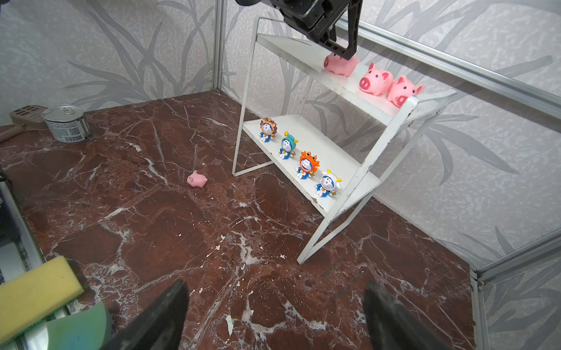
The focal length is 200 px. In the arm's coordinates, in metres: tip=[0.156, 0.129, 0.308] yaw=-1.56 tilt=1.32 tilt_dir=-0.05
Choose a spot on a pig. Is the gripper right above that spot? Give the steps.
Pig: at (377, 80)
Going straight down, the gripper lands: below the image
Offset right in the image ≈ 0.129 m
Offset up in the image ≈ 0.231 m
Image right, in the arm's axes = (cos(yaw), sin(yaw)) = (cos(-1.56), sin(-1.56)) = (0.011, -1.000)
Image up, in the arm's axes = (-sin(yaw), cos(yaw)) = (1.000, 0.011)
Move = offset right × image right + offset up × image up = 0.129 × (0.011, -1.000) + 0.231 × (1.000, 0.011) = (0.232, -0.126) m
Goal = tip + move = (0.156, 0.129) + (0.232, -0.126) = (0.388, 0.003) m
Distance to move = √(0.232² + (-0.126)²) = 0.264 m
Lined up (within 0.02 m)? 0.264 ≥ 0.02, so no
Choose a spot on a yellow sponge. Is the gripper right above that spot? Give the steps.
Yellow sponge: at (59, 283)
Going straight down, the gripper lands: below the image
Offset right in the image ≈ -0.263 m
Offset up in the image ≈ 0.086 m
Image right, in the arm's axes = (cos(yaw), sin(yaw)) = (cos(-1.56), sin(-1.56)) = (0.011, -1.000)
Image up, in the arm's axes = (-sin(yaw), cos(yaw)) = (1.000, 0.011)
Move = offset right × image right + offset up × image up = -0.263 × (0.011, -1.000) + 0.086 × (1.000, 0.011) = (0.083, 0.264) m
Goal = tip + move = (0.156, 0.129) + (0.083, 0.264) = (0.239, 0.393) m
Distance to move = √(0.083² + 0.264²) = 0.277 m
Lined up (within 0.02 m)? 0.277 ≥ 0.02, so no
